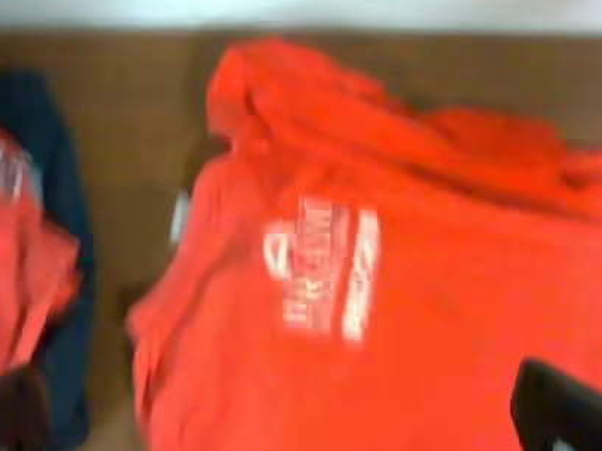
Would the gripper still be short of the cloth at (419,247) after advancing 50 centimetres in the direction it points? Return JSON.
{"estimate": false}

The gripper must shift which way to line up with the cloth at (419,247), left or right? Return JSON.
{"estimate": "right"}

